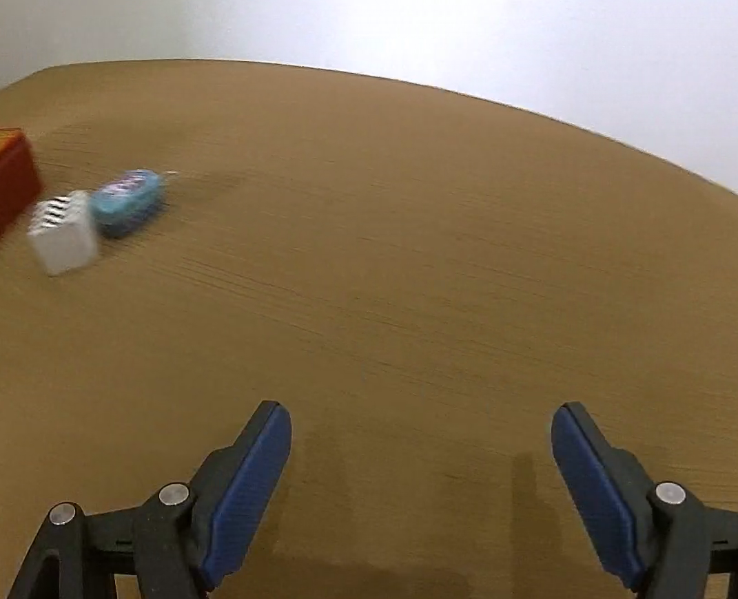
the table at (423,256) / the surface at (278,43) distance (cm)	34
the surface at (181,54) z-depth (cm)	44
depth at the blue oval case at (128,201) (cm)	20
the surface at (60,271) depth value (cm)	18
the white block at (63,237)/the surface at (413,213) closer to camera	white block at (63,237)
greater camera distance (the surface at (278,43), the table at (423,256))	surface at (278,43)
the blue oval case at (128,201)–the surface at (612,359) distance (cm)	25
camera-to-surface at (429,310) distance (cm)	19
